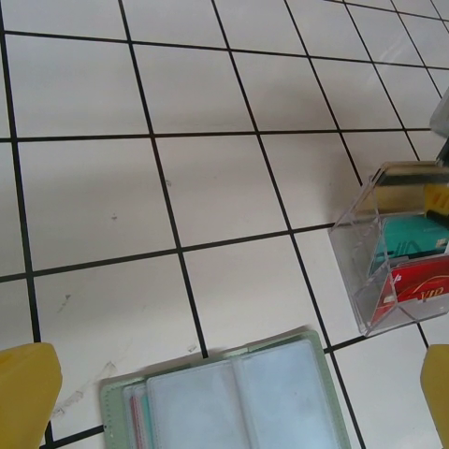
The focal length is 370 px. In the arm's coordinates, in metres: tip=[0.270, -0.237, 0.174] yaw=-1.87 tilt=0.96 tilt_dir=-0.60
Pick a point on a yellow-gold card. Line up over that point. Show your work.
Yellow-gold card: at (406, 192)
Where the gripper would land: (138, 383)
Error right in the picture ≈ 0.191 m
Error up in the picture ≈ 0.145 m
Picture right, in the arm's axes = (cos(yaw), sin(yaw)) = (cos(-1.87), sin(-1.87)) = (-0.295, -0.956)
Picture up, in the arm's axes = (-sin(yaw), cos(yaw)) = (0.956, -0.295)
Move = error right · picture right + error up · picture up = 0.191 · (-0.295, -0.956) + 0.145 · (0.956, -0.295) = (0.082, -0.225) m
New position = tip + move = (0.270, -0.237) + (0.082, -0.225) = (0.352, -0.462) m
Distance to move = √(0.082² + (-0.225)²) = 0.239 m
Lined up before the move (within 0.02 m)? 0.239 ≥ 0.02, so no
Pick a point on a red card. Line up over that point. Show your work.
Red card: at (425, 281)
Where the gripper would land: (138, 383)
Error right in the picture ≈ 0.218 m
Error up in the picture ≈ 0.079 m
Picture right, in the arm's axes = (cos(yaw), sin(yaw)) = (cos(-1.87), sin(-1.87)) = (-0.295, -0.956)
Picture up, in the arm's axes = (-sin(yaw), cos(yaw)) = (0.956, -0.295)
Move = error right · picture right + error up · picture up = 0.218 · (-0.295, -0.956) + 0.079 · (0.956, -0.295) = (0.011, -0.232) m
New position = tip + move = (0.270, -0.237) + (0.011, -0.232) = (0.281, -0.469) m
Distance to move = √(0.011² + (-0.232)²) = 0.232 m
Lined up before the move (within 0.02 m)? 0.232 ≥ 0.02, so no
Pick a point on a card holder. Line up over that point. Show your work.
Card holder: at (228, 402)
Where the gripper would land: (138, 383)
Error right in the picture ≈ 0.060 m
Error up in the picture ≈ -0.011 m
Picture right, in the arm's axes = (cos(yaw), sin(yaw)) = (cos(-1.87), sin(-1.87)) = (-0.295, -0.956)
Picture up, in the arm's axes = (-sin(yaw), cos(yaw)) = (0.956, -0.295)
Move = error right · picture right + error up · picture up = 0.060 · (-0.295, -0.956) + (-0.011) · (0.956, -0.295) = (-0.028, -0.054) m
New position = tip + move = (0.270, -0.237) + (-0.028, -0.054) = (0.242, -0.291) m
Distance to move = √((-0.028)² + (-0.054)²) = 0.061 m
Lined up before the move (within 0.02 m)? 0.061 ≥ 0.02, so no
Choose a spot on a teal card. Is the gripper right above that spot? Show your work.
Teal card: at (411, 238)
Where the gripper would land: (138, 383)
Error right in the picture ≈ 0.200 m
Error up in the picture ≈ 0.110 m
Picture right, in the arm's axes = (cos(yaw), sin(yaw)) = (cos(-1.87), sin(-1.87)) = (-0.295, -0.956)
Picture up, in the arm's axes = (-sin(yaw), cos(yaw)) = (0.956, -0.295)
Move = error right · picture right + error up · picture up = 0.200 · (-0.295, -0.956) + 0.110 · (0.956, -0.295) = (0.046, -0.224) m
New position = tip + move = (0.270, -0.237) + (0.046, -0.224) = (0.316, -0.461) m
Distance to move = √(0.046² + (-0.224)²) = 0.229 m
Lined up (within 0.02 m)? 0.229 ≥ 0.02, so no
